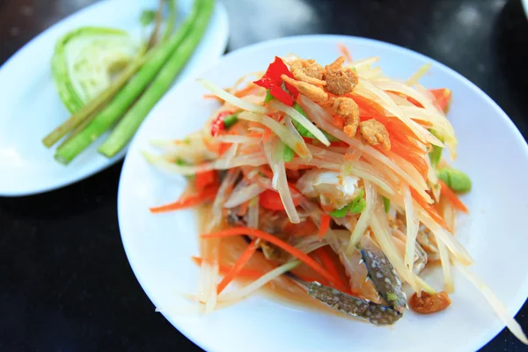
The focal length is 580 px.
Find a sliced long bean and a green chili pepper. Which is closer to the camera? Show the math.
Sliced long bean: pixel (95, 102), depth ≈ 40.8 cm
Green chili pepper: pixel (351, 206), depth ≈ 28.9 cm
Depths: 28.9 < 40.8
Closer to the camera: green chili pepper
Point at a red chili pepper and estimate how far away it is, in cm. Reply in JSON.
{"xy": [277, 82], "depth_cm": 28.2}
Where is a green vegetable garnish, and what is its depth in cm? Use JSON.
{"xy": [89, 62], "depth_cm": 44.3}
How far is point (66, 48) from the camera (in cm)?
44.3
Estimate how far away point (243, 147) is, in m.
0.317
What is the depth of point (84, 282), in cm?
35.0
